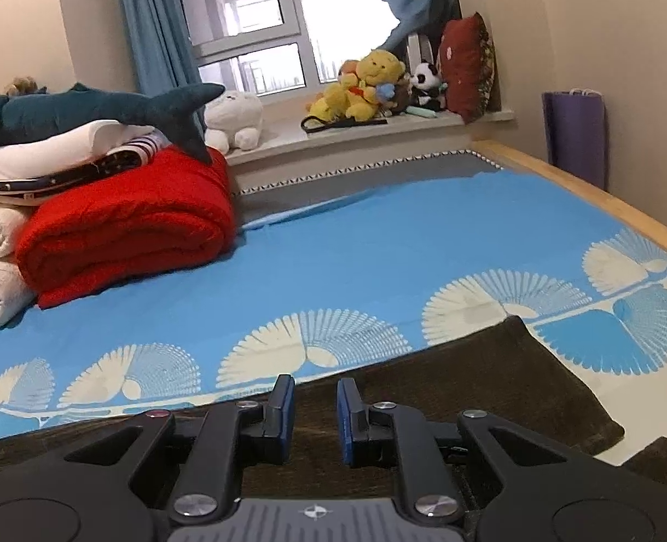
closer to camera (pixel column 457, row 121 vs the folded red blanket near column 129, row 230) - The folded red blanket near column 129, row 230
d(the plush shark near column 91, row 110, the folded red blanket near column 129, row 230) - 41.4 cm
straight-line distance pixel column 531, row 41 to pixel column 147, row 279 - 147.6 cm
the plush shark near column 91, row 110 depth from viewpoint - 92.0 cm
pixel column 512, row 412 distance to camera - 41.6 cm
